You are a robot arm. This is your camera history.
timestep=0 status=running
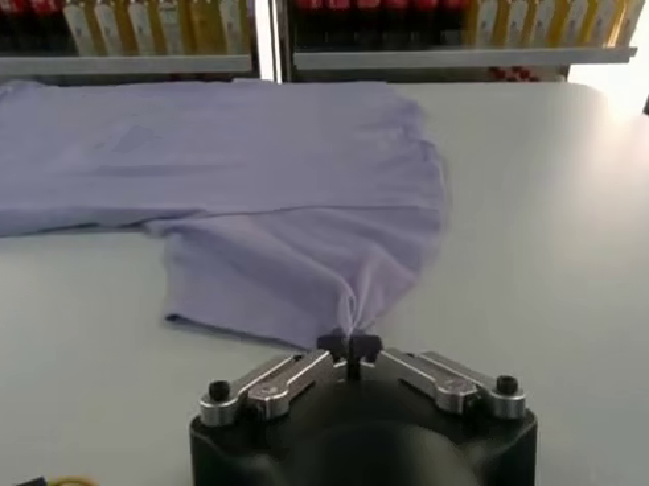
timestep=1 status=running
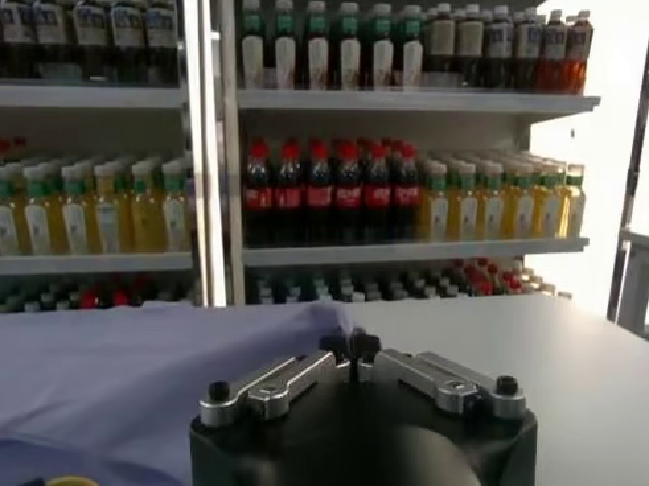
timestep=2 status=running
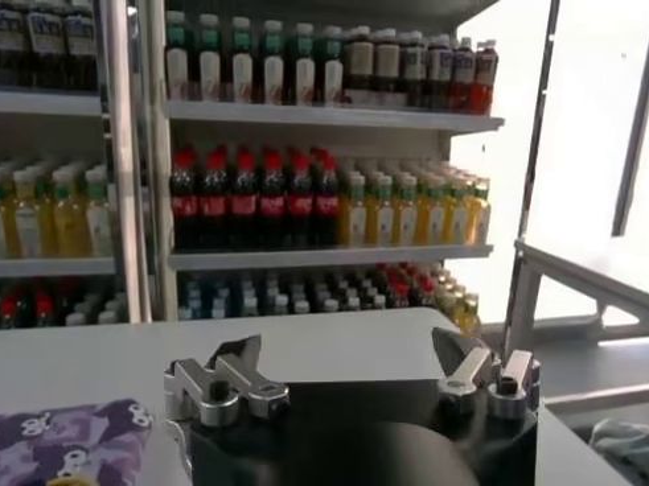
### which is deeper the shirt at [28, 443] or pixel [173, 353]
Pixel [173, 353].

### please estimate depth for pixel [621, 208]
1.953 metres.

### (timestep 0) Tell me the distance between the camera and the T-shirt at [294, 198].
0.354 metres.

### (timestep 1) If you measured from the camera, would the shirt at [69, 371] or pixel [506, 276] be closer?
The shirt at [69, 371].

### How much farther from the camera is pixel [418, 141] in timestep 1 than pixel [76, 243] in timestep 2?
0.333 metres.

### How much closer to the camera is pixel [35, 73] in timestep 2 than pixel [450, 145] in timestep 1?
0.407 metres.

